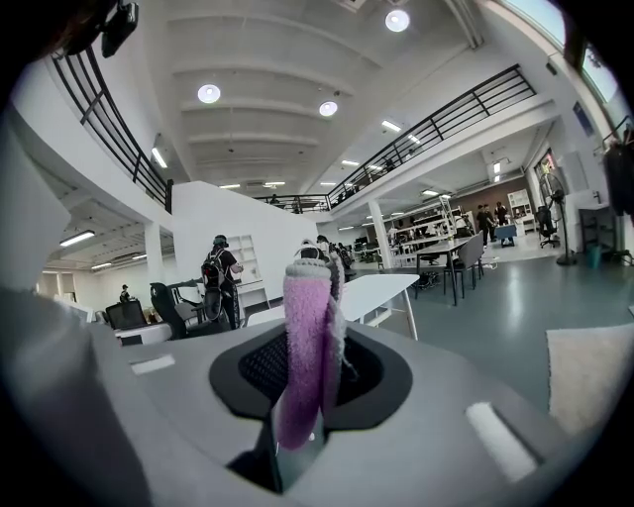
> Distance of point <364, 233> from the lens in m? Leave out the unit.
8.55
> How far back from the lens is point <364, 146> in m? Leave out the unit.
6.11
> Given point <188, 310> and point <217, 200>, return the one closer to the camera.
point <188, 310>
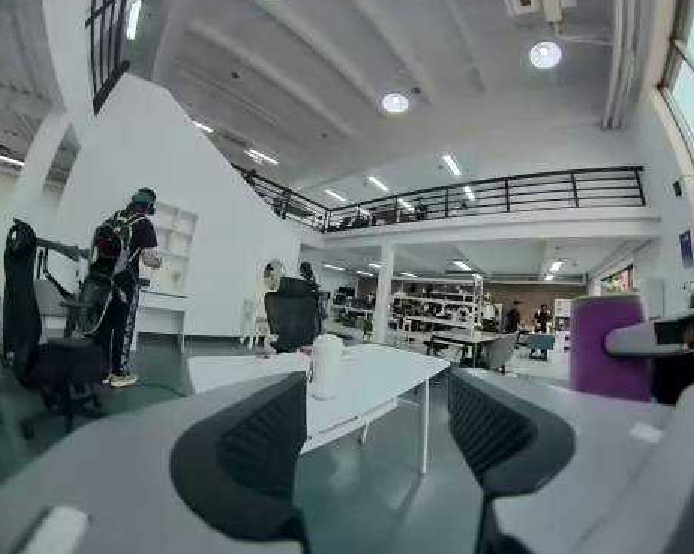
> Distance of point <438, 443> from the lens in m? Leave out the unit.
1.43
> How far back from the lens is point <192, 126> in m? Leave out the unit.
2.85
> Given point <203, 190> and point <329, 178>, return the one closer to the camera.
point <203, 190>
